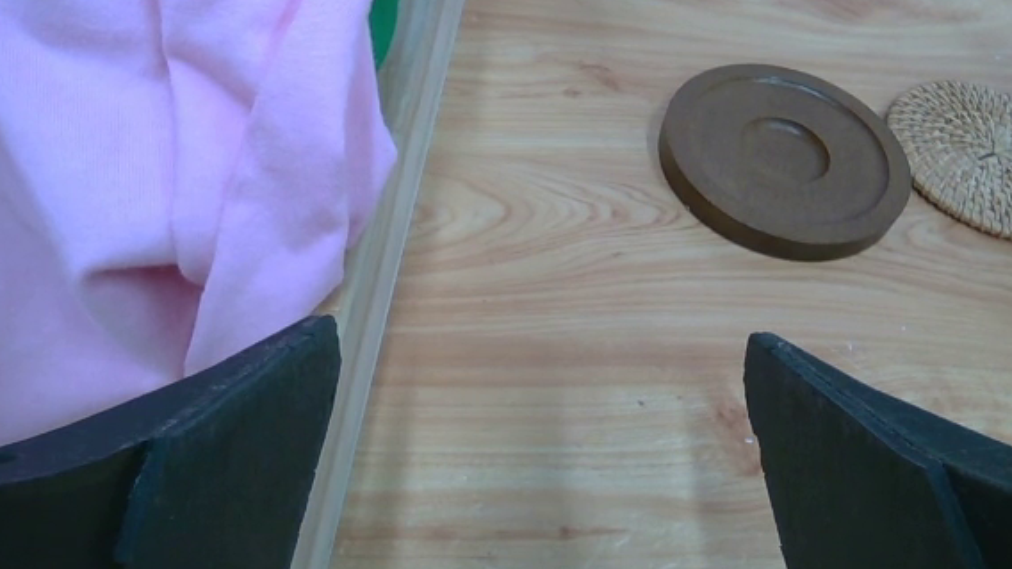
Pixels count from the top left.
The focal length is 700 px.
Measured across, the dark brown coaster at <772, 154> comes to 106 millimetres.
Straight-line distance, the woven coaster at <993, 163> to the dark brown coaster at <772, 154>: 107 millimetres.
